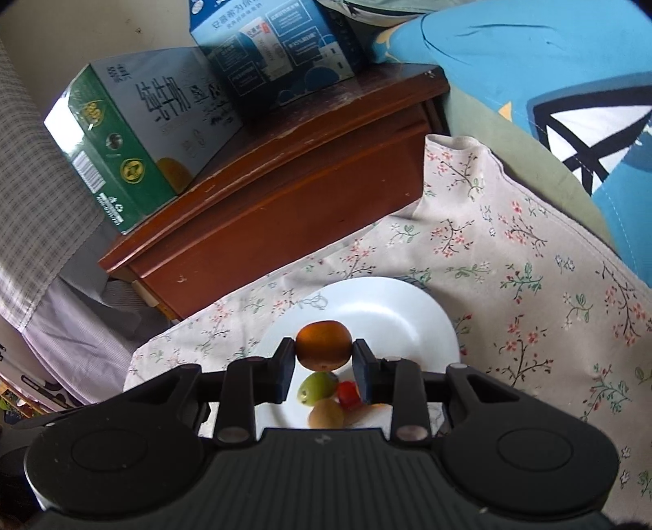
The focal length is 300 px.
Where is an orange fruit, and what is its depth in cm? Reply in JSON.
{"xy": [323, 345], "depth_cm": 14.0}
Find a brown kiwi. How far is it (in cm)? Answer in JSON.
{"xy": [326, 414], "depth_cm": 21.2}
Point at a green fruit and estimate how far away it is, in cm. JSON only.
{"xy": [316, 387], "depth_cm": 23.3}
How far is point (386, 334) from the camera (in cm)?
26.6
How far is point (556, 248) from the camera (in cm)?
17.5
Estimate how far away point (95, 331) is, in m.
0.494
